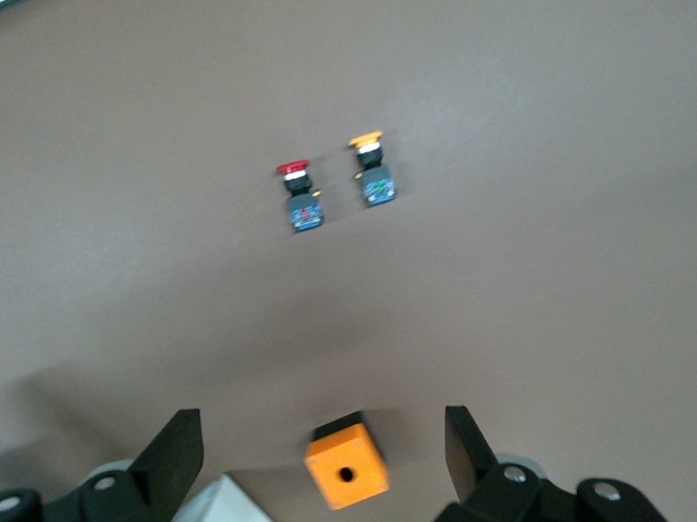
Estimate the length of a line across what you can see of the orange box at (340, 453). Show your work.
True size ≈ 9.8 cm
Endpoints: (326, 425), (363, 499)
Apparent size = √((363 - 326)² + (499 - 425)²) = 83 px
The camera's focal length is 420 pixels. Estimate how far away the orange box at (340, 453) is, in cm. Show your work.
Depth = focal length · true size / apparent size = 420 · 9.8 / 83 = 49.6 cm
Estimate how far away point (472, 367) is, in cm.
53.6
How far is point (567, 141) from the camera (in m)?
0.477
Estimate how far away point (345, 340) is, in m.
0.537
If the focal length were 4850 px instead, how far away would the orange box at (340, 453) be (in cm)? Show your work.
Depth = focal length · true size / apparent size = 4850 · 9.8 / 83 = 572.7 cm
